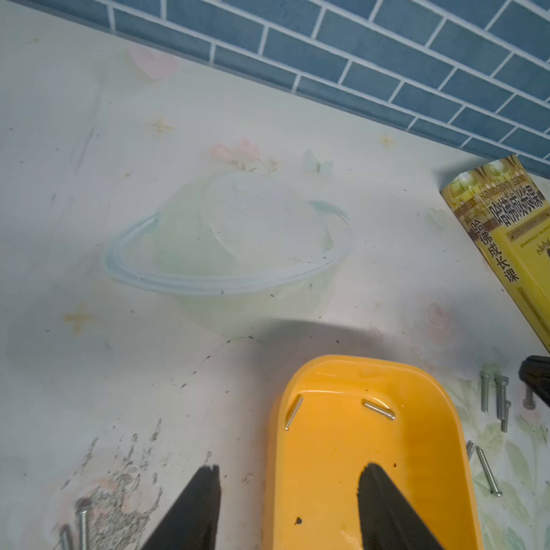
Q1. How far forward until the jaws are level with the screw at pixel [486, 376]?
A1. 23.6cm

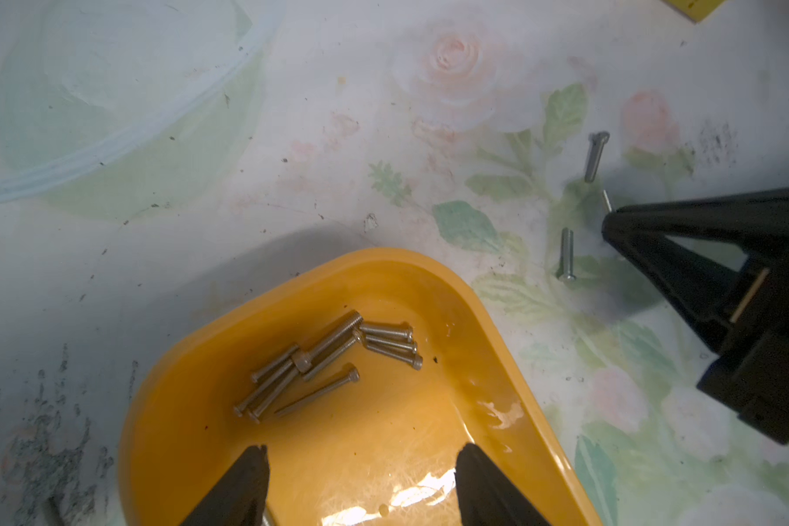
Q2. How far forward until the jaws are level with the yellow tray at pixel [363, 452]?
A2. 5.3cm

